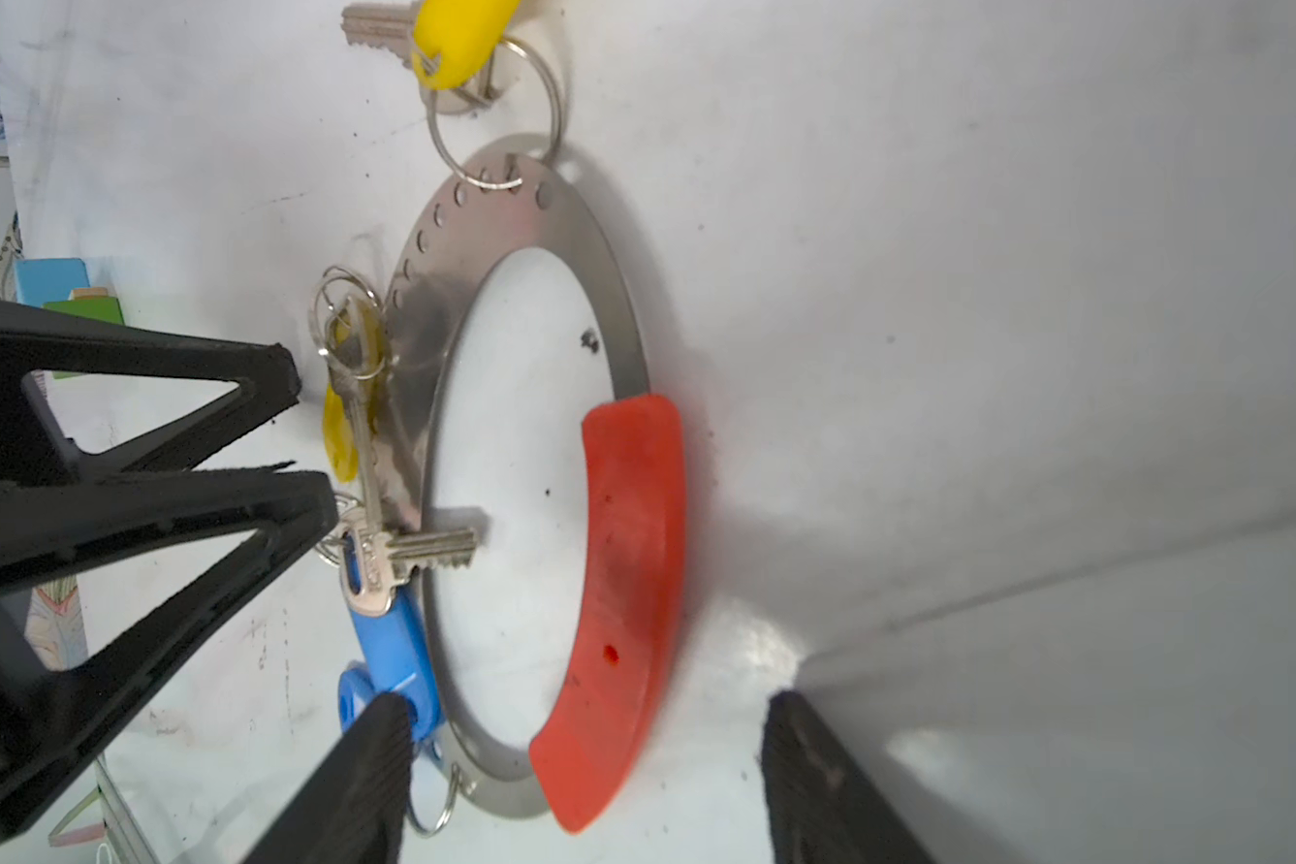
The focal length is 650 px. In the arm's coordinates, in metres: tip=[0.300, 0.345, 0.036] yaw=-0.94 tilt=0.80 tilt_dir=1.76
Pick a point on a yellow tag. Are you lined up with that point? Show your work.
Yellow tag: at (466, 1)
Where the gripper would land if it went straight down: (633, 680)
Gap right in the image: about -0.031 m
Gap up in the image: about 0.100 m
Image right, in the arm's axes = (cos(yaw), sin(yaw)) = (cos(-0.94), sin(-0.94)) = (0.590, -0.808)
Image up, in the arm's axes = (-sin(yaw), cos(yaw)) = (0.808, 0.590)
Move = gap right * image right + gap up * image up = -0.031 * (0.590, -0.808) + 0.100 * (0.808, 0.590) = (0.063, 0.084) m
New position = tip + move = (0.300, 0.345) + (0.063, 0.084) = (0.363, 0.429) m
Length of the move = sqrt(0.063^2 + 0.084^2) = 0.105 m
Lined up (within 0.02 m)? 0.105 >= 0.02, so no
